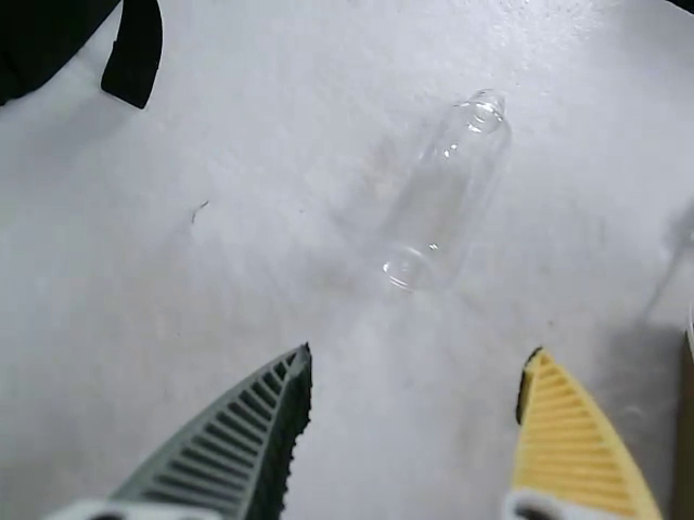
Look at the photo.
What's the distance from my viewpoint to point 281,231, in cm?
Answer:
22.9 cm
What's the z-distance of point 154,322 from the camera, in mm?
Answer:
201 mm
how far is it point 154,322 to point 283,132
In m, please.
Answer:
0.117 m
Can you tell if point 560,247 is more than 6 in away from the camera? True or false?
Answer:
true
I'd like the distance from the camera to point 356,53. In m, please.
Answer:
0.291 m
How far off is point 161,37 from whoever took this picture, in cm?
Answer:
24.2 cm
